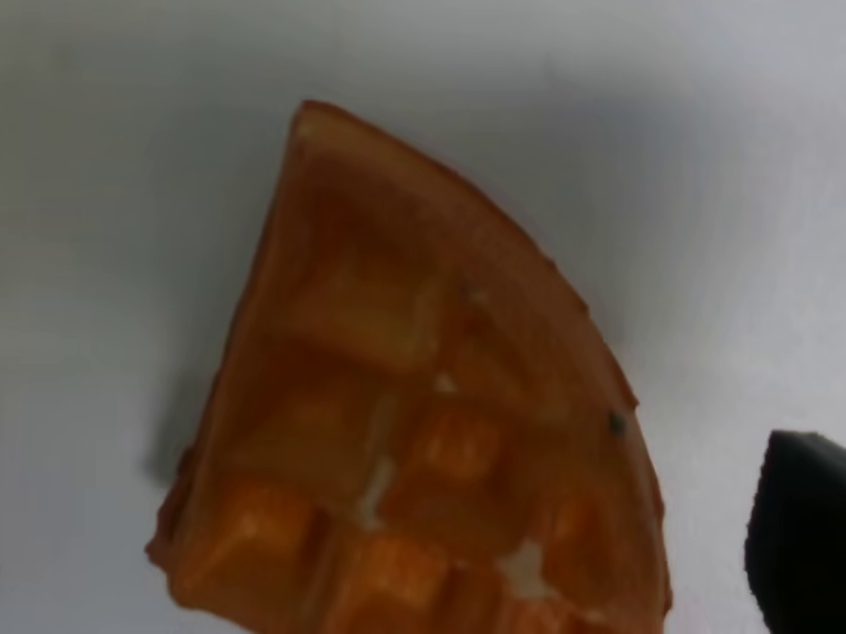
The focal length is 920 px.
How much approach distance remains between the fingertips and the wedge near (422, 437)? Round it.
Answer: 1 centimetre
